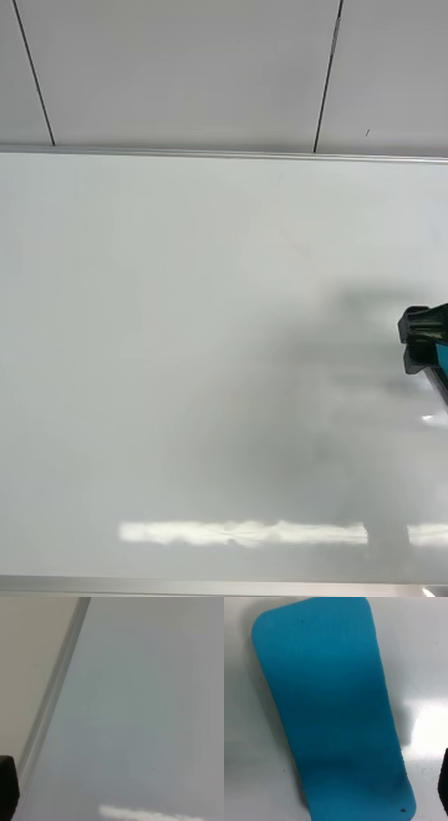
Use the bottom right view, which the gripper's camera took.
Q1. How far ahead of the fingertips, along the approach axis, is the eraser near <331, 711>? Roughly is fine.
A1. About 0.03 metres.

